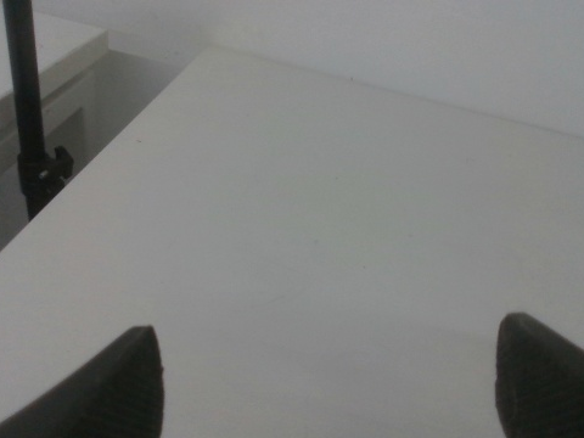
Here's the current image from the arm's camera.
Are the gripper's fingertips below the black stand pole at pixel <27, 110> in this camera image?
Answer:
yes
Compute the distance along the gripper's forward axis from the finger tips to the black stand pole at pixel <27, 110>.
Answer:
11.0 inches
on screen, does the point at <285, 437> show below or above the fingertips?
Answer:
below
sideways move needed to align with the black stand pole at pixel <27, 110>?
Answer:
left: 7.8 inches
